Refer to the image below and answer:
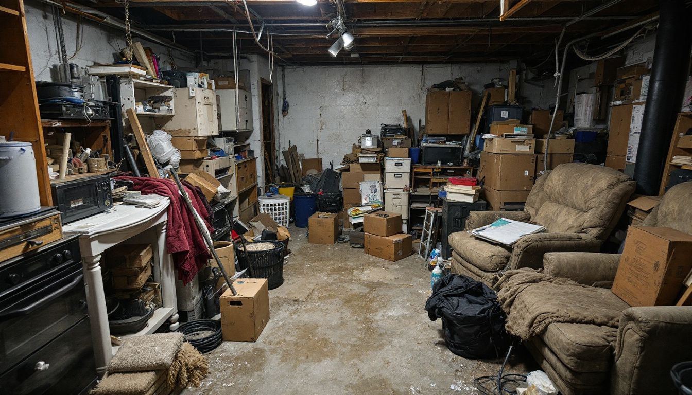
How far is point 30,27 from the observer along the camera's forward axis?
2.46 meters

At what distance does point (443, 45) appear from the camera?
475 cm

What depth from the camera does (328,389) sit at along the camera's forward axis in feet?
7.06

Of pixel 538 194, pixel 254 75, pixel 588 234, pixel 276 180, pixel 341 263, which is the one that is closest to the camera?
pixel 588 234

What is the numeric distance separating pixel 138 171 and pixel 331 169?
12.2 ft

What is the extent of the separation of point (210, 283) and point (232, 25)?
8.81ft

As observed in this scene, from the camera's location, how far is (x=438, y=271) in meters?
3.43

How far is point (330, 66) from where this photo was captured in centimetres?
627

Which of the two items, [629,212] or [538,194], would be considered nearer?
[629,212]

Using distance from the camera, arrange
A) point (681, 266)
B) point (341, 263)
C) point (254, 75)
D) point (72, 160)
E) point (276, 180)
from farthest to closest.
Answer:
point (276, 180)
point (254, 75)
point (341, 263)
point (72, 160)
point (681, 266)

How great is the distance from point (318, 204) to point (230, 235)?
1951mm

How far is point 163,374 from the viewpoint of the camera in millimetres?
1990

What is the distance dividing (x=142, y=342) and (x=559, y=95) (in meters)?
4.86

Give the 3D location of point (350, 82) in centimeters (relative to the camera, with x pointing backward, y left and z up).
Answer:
(-629, -9, 206)

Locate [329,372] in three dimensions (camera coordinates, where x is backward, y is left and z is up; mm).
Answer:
(-2307, 109, -1144)

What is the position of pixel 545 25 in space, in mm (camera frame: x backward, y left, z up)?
(-3791, -2139, 1841)

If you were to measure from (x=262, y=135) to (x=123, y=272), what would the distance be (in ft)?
12.3

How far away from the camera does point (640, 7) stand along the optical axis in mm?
3330

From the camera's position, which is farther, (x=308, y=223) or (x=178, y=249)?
(x=308, y=223)

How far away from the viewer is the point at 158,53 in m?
4.08

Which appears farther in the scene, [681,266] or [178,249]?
[178,249]

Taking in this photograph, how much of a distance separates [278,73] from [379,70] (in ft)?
5.85

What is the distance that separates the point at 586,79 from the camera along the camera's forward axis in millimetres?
5066
